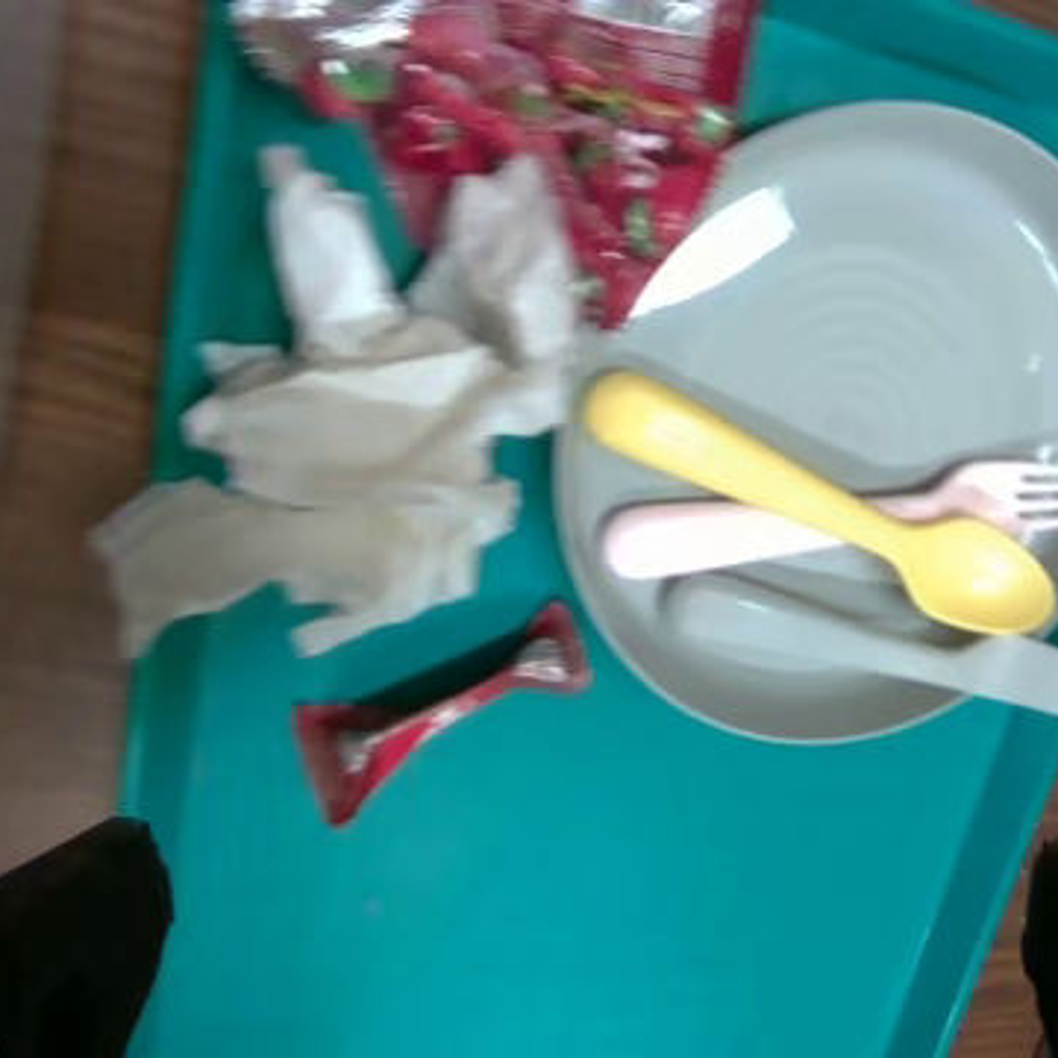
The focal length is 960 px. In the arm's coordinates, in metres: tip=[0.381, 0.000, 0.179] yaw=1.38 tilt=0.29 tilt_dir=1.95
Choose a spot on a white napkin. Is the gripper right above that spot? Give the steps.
White napkin: at (351, 424)
Spot straight below the gripper: (450, 511)
Gap right in the image ≈ -0.020 m
Gap up in the image ≈ 0.021 m
Image right, in the arm's axes = (cos(yaw), sin(yaw)) = (cos(1.38), sin(1.38)) = (0.190, 0.982)
Image up, in the arm's axes = (-sin(yaw), cos(yaw)) = (-0.982, 0.190)
Move = gap right × image right + gap up × image up = -0.020 × (0.190, 0.982) + 0.021 × (-0.982, 0.190) = (-0.024, -0.016) m
New position = tip + move = (0.381, 0.000) + (-0.024, -0.016) = (0.357, -0.016) m
Distance to move = √((-0.024)² + (-0.016)²) = 0.029 m
Lined up (within 0.02 m)? 0.029 ≥ 0.02, so no
